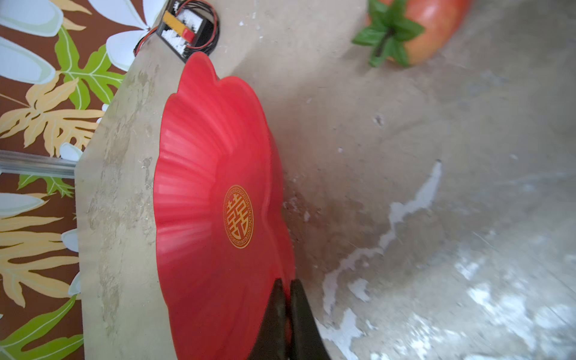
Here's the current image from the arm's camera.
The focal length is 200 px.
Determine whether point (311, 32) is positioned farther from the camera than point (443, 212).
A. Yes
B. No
A
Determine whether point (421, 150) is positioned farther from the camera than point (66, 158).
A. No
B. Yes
A
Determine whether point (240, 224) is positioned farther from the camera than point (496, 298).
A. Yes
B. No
A
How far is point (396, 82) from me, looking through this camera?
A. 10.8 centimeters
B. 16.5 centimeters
B
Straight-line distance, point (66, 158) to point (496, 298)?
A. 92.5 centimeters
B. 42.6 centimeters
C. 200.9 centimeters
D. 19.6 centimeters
A
